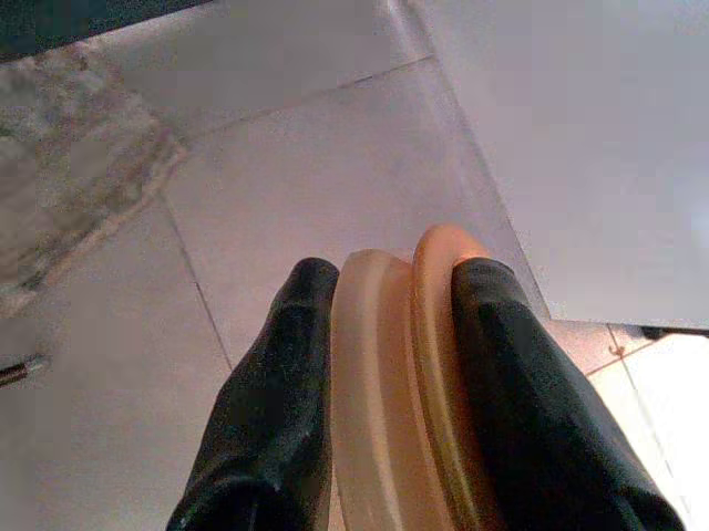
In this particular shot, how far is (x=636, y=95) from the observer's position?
421mm

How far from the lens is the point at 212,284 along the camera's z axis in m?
0.682

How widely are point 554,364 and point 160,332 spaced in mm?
687

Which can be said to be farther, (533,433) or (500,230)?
(500,230)

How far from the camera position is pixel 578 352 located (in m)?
0.745

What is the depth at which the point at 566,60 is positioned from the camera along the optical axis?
48.6 centimetres

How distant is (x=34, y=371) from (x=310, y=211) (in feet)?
1.498

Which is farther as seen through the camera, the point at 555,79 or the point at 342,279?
the point at 555,79

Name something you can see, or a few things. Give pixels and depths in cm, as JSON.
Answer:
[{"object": "amber plastic lidded container", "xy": [399, 377], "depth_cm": 7.5}]

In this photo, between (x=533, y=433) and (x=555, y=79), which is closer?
(x=533, y=433)

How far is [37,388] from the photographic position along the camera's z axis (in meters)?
0.634

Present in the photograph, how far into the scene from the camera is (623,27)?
407 millimetres

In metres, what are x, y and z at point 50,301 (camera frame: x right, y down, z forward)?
(-0.447, 0.052, 0.651)

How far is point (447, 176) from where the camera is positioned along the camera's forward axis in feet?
2.433

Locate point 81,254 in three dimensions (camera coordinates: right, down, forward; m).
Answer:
(-0.409, -0.015, 0.663)

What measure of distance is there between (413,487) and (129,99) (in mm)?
778

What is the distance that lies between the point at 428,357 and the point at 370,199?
661mm

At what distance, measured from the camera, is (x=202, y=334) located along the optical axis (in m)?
0.672
